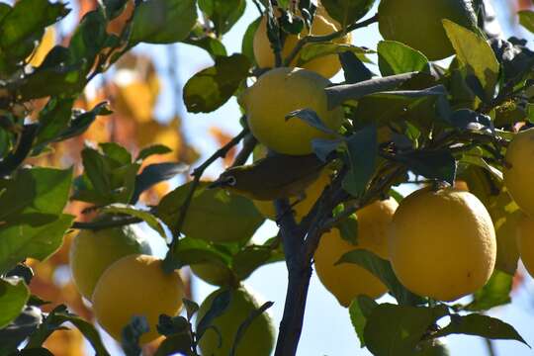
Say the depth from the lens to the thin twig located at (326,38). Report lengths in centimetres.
119.0 cm
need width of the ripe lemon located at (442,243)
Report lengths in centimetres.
7.1 cm
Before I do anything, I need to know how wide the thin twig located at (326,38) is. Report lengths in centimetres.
0.5 cm
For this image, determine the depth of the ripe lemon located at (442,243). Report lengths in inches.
43.1 in
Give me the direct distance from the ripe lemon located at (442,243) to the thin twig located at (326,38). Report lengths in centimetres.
18.7 cm
